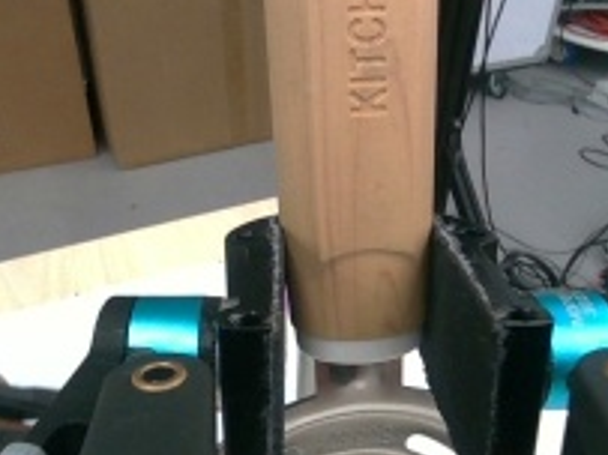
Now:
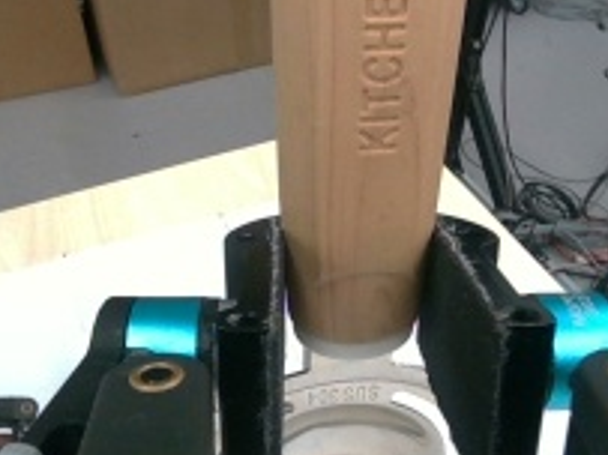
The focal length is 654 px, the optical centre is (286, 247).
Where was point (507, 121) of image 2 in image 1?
[488, 196]
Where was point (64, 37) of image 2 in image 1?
[68, 114]
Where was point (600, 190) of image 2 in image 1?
[579, 260]
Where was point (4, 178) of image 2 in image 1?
[4, 245]
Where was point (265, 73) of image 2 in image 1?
[258, 150]
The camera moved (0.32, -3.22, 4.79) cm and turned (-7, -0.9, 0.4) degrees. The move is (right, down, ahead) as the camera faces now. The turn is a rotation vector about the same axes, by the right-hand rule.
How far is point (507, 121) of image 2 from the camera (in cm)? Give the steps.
Same point in image 1: (488, 196)
Lens distortion: small
Corrected for the turn = (488, 196) rotated by (7, 0.9, -0.4) degrees = (502, 112)
Shift in y = 112 - 121 = -9 px, too small to triangulate
Estimated depth ≈ 178.2 cm
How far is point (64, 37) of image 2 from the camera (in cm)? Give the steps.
Same point in image 1: (68, 114)
Lens distortion: small
Corrected for the turn = (68, 114) rotated by (7, 0.9, -0.4) degrees = (71, 31)
Shift in x = 71 - 64 = 7 px, too small to triangulate
Estimated depth ≈ 169.9 cm
